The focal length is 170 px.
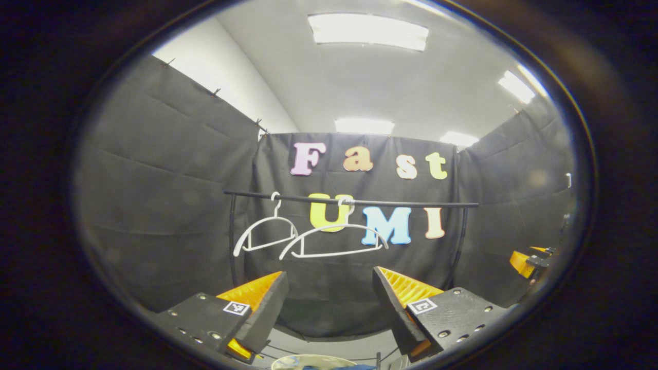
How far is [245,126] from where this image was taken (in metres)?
1.280

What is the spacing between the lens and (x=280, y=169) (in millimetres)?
1303

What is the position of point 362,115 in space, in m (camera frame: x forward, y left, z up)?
(2.959, -0.646, 1.688)

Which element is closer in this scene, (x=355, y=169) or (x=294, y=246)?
(x=294, y=246)

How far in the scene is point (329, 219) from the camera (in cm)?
117.3

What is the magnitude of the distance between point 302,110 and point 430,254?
3.375 meters

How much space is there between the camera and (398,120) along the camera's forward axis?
2870 millimetres

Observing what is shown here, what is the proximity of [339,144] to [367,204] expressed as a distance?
0.961 meters

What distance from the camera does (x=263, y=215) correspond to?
3.775 feet

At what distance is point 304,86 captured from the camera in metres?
2.215

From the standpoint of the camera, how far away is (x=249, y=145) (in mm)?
1317

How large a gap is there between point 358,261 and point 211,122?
155.6cm

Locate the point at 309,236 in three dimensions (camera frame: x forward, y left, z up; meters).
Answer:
(1.114, 0.150, -0.386)

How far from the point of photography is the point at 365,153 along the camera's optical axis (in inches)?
51.13

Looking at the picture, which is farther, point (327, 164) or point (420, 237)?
point (327, 164)

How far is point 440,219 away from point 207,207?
1673mm

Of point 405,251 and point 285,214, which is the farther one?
point 285,214
